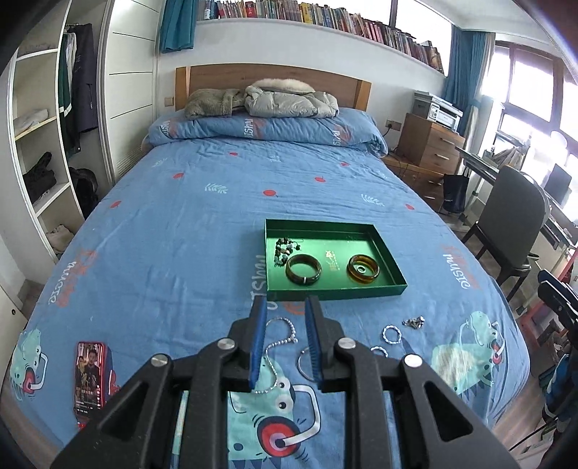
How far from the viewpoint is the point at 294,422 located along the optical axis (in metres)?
0.248

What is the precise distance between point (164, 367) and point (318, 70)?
6.203 feet

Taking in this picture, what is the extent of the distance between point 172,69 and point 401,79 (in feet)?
6.430

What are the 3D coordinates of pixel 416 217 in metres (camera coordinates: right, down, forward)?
(0.502, -0.099, 0.745)

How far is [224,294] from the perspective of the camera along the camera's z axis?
39.8cm

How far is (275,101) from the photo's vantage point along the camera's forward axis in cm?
111.2

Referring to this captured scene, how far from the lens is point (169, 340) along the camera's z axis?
1.030 feet

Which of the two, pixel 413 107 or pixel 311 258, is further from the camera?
pixel 413 107

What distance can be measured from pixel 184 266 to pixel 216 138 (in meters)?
1.026

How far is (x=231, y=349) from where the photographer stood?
0.075 m

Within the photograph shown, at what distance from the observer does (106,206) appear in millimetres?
596

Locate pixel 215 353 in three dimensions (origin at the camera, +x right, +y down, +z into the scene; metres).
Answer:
(-0.026, 0.041, 0.072)

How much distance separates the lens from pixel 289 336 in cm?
35.4

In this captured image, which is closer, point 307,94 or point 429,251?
point 429,251

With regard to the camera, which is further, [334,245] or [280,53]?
[280,53]

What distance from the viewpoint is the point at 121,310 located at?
0.333m

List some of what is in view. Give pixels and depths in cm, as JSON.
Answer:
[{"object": "blue patterned bed", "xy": [181, 224], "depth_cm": 54.3}]

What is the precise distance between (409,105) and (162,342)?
7.734ft
